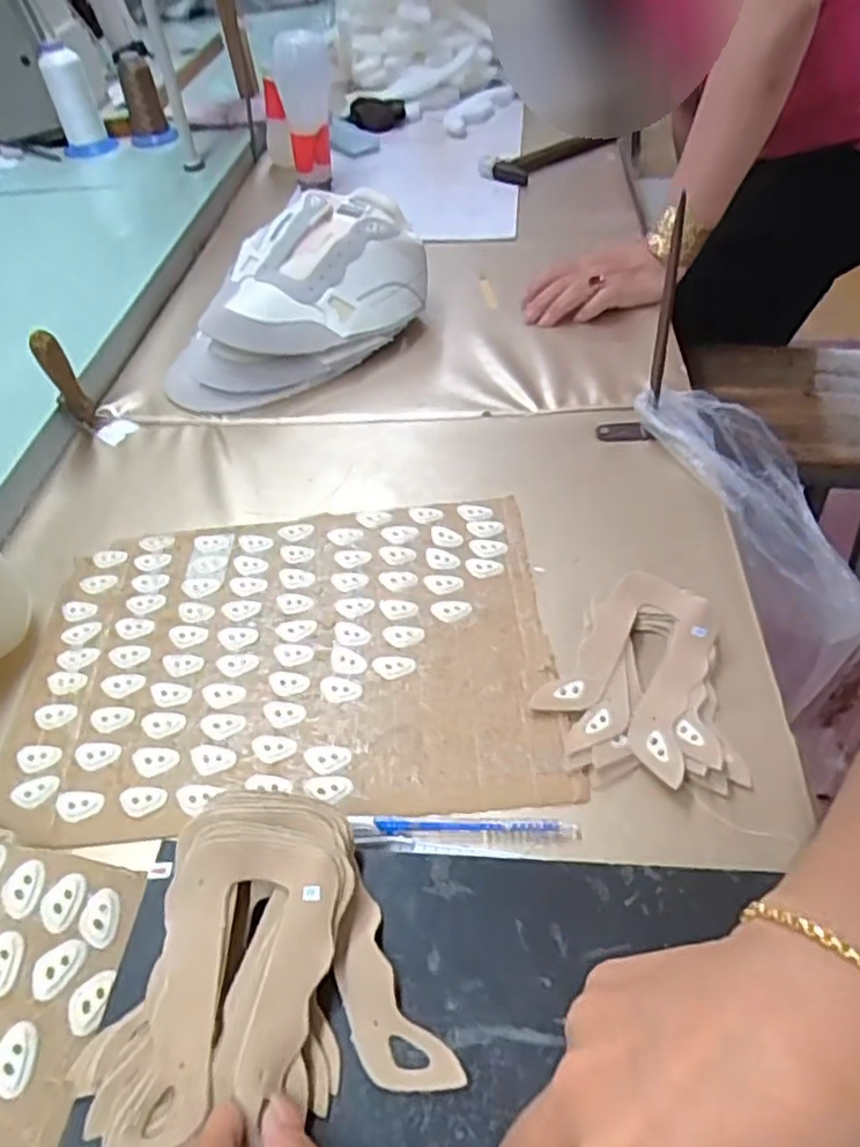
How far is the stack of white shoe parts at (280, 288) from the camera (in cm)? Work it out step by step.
Opposite edges: (177, 406), (403, 214)
Physical size: about 27.7 cm
Size in pixels = sqrt((403 - 177)^2 + (406 - 214)^2) = 297 px
Focal length: about 760 px
Distance = focal length * physical size / size in pixels = 760 * 27.7 / 297 = 70.9 cm
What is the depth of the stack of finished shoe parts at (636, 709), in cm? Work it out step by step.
Opposite edges: (665, 581), (667, 788)
Physical size: about 11.9 cm
Size in pixels = sqrt((667 - 665)^2 + (788 - 581)^2) = 207 px
Distance = focal length * physical size / size in pixels = 760 * 11.9 / 207 = 43.7 cm
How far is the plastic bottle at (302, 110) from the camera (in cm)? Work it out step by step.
Opposite edges: (302, 30), (303, 188)
Physical size: about 20.5 cm
Size in pixels = sqrt((303 - 302)^2 + (188 - 30)^2) = 158 px
Distance = focal length * physical size / size in pixels = 760 * 20.5 / 158 = 98.6 cm
